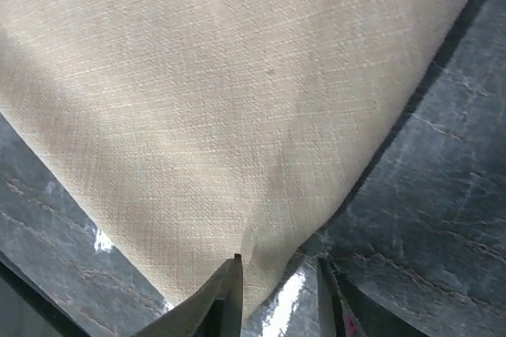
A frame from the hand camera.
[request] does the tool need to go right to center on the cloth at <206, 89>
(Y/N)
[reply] N
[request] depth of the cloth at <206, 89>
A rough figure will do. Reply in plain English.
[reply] Roughly 14 centimetres from the viewpoint.
